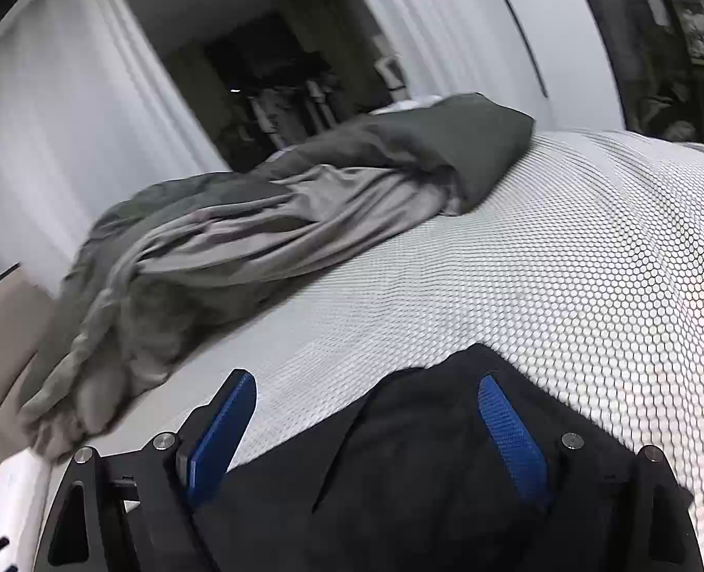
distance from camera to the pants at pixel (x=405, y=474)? 19.5cm.
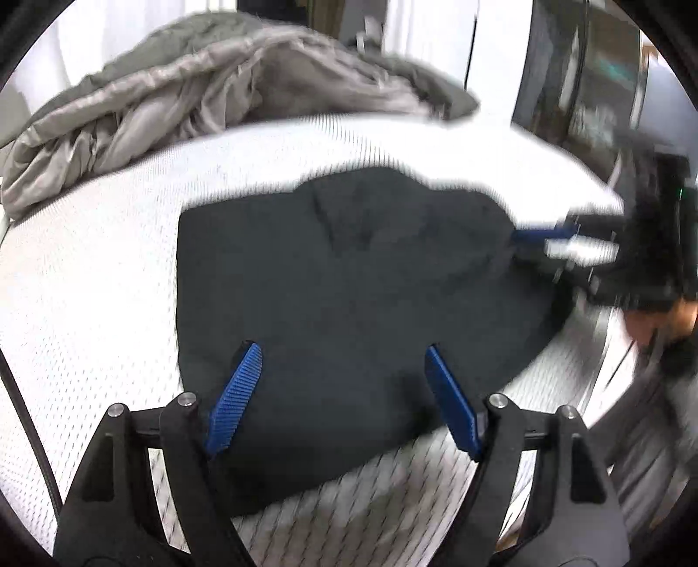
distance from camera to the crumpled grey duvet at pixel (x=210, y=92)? 38.4cm.
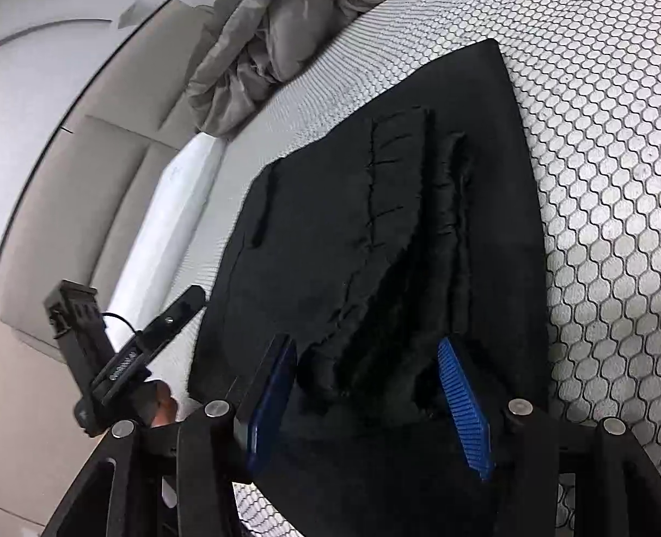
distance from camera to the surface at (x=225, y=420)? 6.9cm.
